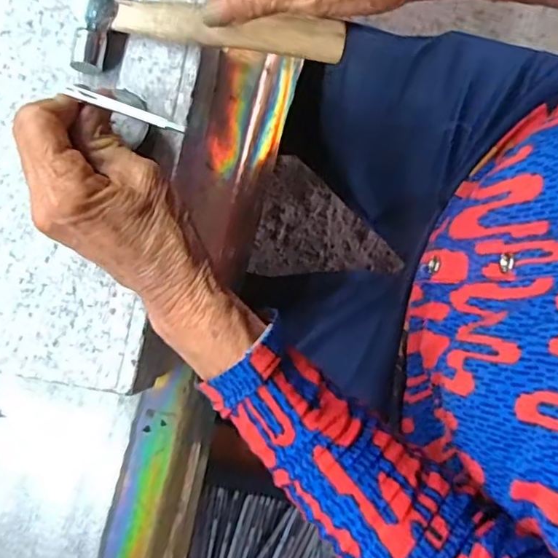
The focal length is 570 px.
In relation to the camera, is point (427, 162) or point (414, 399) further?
point (427, 162)

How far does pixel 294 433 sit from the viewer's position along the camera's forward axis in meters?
0.28

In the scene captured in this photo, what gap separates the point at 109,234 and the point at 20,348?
0.329ft

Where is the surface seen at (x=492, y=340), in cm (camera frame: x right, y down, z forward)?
(10.3, 2.8, 28.0)

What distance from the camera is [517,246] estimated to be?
29.8 centimetres

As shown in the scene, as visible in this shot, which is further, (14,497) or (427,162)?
(427,162)

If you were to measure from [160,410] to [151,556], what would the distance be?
3.81 inches

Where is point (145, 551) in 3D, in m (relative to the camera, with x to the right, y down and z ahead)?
(-0.088, 0.177, 0.390)

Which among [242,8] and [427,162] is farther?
[427,162]

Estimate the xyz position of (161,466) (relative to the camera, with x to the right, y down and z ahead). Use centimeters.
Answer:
(-7.9, 12.3, 39.1)

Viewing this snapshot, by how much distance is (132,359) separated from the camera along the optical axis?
30.6cm

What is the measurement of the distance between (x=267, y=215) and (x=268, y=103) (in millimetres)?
527

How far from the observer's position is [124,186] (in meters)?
0.26

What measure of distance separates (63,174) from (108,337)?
10.4 centimetres

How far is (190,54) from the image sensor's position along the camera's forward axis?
1.044ft

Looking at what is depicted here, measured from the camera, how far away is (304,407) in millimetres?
277

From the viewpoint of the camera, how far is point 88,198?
238mm

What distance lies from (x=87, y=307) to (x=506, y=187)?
24.0cm

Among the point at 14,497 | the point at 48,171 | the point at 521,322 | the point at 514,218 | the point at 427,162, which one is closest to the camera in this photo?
the point at 48,171

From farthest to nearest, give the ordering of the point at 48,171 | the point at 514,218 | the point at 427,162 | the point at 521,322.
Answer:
the point at 427,162 → the point at 514,218 → the point at 521,322 → the point at 48,171

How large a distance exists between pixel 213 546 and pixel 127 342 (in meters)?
0.36

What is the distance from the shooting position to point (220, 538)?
585 mm

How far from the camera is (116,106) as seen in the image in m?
0.25
